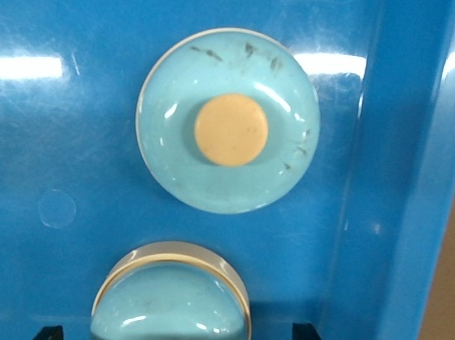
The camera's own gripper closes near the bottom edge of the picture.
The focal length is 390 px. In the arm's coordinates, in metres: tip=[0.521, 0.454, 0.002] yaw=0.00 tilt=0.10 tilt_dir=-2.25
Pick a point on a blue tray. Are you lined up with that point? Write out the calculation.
Blue tray: at (19, 189)
Spot straight below the gripper: (178, 331)
Error right in the image ≈ -0.062 m
Error up in the image ≈ 0.062 m
Image right, in the arm's axes = (cos(yaw), sin(yaw)) = (cos(0.00), sin(0.00)) = (1.000, 0.000)
Image up, in the arm's axes = (-sin(yaw), cos(yaw)) = (0.000, 1.000)
Move = error right × image right + error up × image up = -0.062 × (1.000, 0.000) + 0.062 × (0.000, 1.000) = (-0.062, 0.062) m
Goal = tip + move = (0.521, 0.454) + (-0.062, 0.062) = (0.459, 0.516) m
Distance to move = √((-0.062)² + 0.062²) = 0.088 m
Lined up (within 0.02 m)? 0.088 ≥ 0.02, so no
